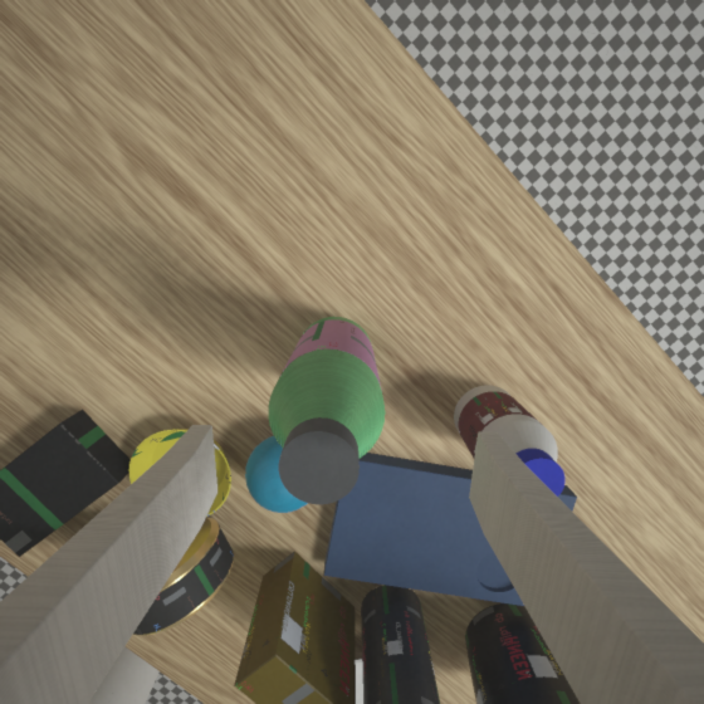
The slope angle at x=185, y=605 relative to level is 31°.
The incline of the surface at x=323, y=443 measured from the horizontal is 0°.
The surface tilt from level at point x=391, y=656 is 90°.
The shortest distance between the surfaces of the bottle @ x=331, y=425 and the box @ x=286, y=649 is 0.149 metres.
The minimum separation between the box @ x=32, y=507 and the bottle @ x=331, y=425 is 0.159 metres.
